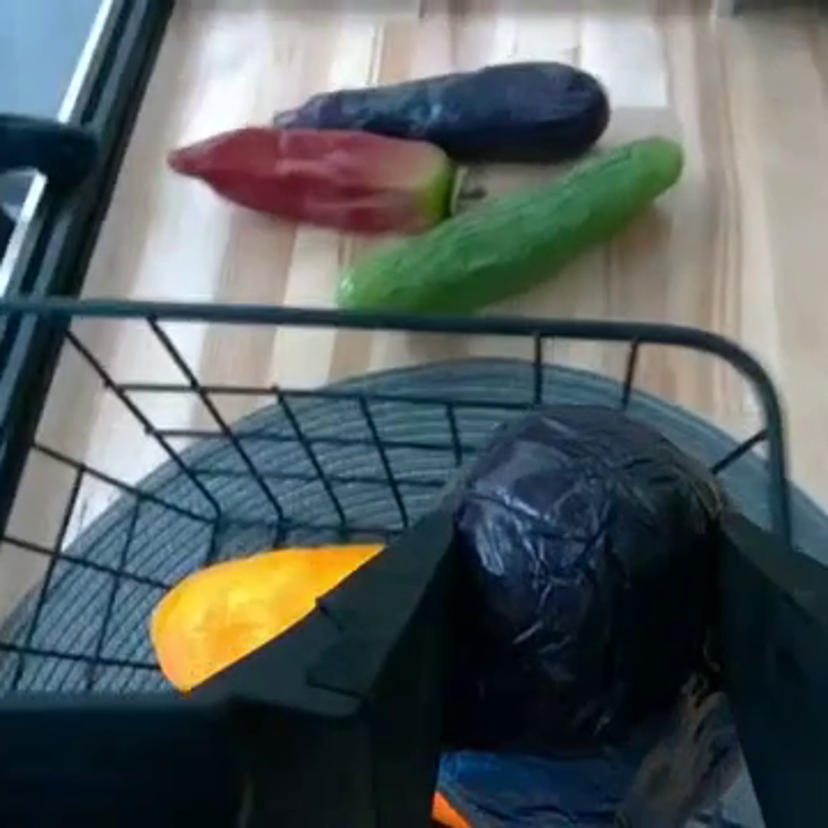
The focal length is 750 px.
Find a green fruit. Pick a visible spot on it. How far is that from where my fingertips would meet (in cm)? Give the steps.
Where the fingertips would meet: pixel (596, 551), depth ≈ 11.0 cm
Green fruit: pixel (509, 242), depth ≈ 30.8 cm
Ahead = object depth − fingertip depth = 30.8 − 11.0 = 19.8 cm
Right of the fingertips ≈ -1.8 cm
Down from the fingertips ≈ -9.3 cm
Total distance = √(ahead² + right² + down²) = √(19.8² + (-1.8)² + (-9.3)²) = 21.9 cm
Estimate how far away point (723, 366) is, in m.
0.320
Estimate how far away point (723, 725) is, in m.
0.097
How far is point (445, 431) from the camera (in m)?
0.309
